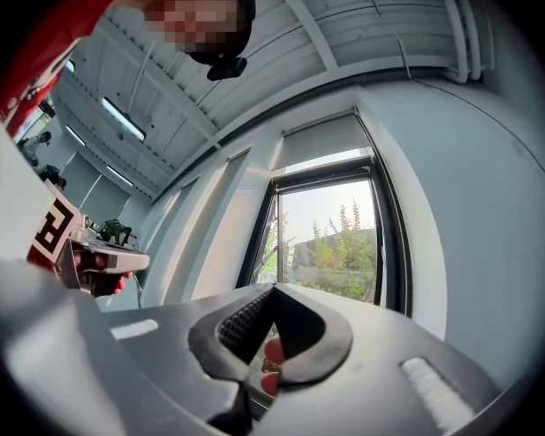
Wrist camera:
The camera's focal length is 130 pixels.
Question: The grey panel at (323, 140) closer than point (203, 110)? Answer yes or no.
Answer: yes

Question: Estimate the distance between the camera and point (171, 150). Give it in metres. Leave out the unit.
Answer: 2.35

Question: I want to know how far point (177, 184) is from the grey panel at (323, 140). Give it in metres. Leave out the unit.
Answer: 3.45

